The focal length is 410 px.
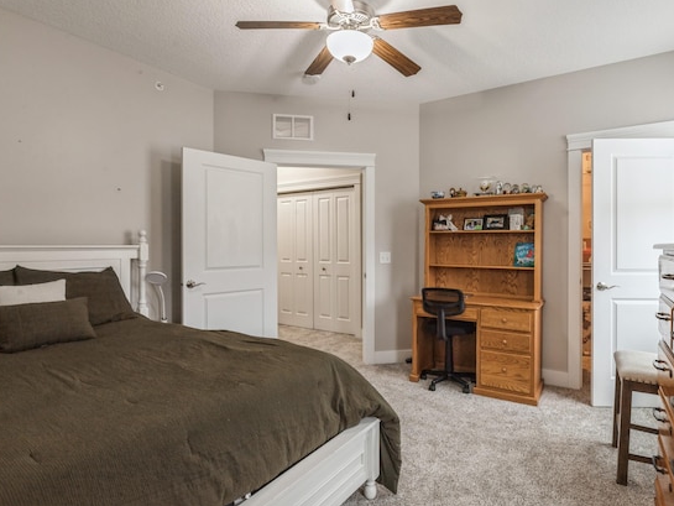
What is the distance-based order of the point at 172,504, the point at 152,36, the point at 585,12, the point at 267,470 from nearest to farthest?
1. the point at 172,504
2. the point at 267,470
3. the point at 585,12
4. the point at 152,36

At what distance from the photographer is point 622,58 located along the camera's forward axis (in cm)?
306

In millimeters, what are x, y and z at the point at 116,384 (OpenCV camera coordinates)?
(-745, 446, 1438)

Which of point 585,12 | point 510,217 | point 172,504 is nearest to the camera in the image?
point 172,504

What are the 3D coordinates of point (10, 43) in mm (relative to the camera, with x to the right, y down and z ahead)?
(-2051, -1318, 2682)

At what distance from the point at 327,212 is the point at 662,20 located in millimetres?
4035

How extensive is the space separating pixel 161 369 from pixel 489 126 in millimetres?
3426

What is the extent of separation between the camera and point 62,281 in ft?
7.79

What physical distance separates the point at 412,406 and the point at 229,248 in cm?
200

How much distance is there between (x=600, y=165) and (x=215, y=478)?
3.21 m

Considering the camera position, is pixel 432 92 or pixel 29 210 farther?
pixel 432 92

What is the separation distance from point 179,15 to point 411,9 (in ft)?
4.81

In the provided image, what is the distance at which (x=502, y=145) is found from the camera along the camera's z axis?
3692 mm

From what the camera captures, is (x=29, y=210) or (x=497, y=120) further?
(x=497, y=120)

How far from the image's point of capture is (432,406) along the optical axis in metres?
3.05

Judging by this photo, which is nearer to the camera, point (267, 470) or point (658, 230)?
point (267, 470)

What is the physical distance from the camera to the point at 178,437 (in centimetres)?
116

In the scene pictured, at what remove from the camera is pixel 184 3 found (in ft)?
8.23

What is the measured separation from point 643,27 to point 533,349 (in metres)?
2.36

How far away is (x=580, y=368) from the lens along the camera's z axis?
133 inches

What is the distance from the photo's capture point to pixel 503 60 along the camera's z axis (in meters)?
3.13

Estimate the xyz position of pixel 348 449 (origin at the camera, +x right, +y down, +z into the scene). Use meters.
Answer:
(0.05, 0.84, 1.76)

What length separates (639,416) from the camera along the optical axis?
9.19ft
